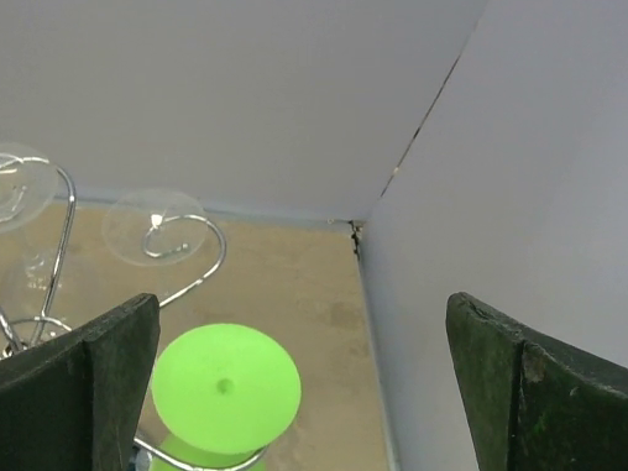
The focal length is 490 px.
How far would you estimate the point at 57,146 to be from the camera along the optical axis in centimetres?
62.4

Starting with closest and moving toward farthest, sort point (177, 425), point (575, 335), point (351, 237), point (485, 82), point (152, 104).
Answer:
point (177, 425) → point (575, 335) → point (485, 82) → point (152, 104) → point (351, 237)

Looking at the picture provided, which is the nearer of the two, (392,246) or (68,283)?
(68,283)

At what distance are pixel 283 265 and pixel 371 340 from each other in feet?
0.55

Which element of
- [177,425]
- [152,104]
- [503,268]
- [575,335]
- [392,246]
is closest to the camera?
[177,425]

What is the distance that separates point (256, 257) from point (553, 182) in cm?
41.2

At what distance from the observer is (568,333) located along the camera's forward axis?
0.40 meters

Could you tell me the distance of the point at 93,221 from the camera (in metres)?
0.67

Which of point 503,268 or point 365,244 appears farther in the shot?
point 365,244

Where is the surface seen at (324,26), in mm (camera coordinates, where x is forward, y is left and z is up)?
(546, -11, 232)

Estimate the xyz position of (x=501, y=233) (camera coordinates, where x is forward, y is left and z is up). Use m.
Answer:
(0.494, -0.189, 0.002)

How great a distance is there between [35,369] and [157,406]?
14.7 centimetres

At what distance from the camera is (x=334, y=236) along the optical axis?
773mm

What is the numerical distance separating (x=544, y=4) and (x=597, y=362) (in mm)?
467

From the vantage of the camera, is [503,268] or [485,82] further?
[485,82]

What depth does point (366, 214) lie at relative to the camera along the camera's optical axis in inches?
31.96

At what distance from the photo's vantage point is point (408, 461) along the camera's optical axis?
0.59 metres

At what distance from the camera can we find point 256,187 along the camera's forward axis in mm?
729

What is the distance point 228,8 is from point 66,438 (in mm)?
512

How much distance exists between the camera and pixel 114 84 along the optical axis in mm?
568

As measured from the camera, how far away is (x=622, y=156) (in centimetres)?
36.7

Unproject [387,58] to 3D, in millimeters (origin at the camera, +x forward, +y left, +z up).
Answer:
(587, -87, 210)

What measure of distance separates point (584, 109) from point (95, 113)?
529 mm
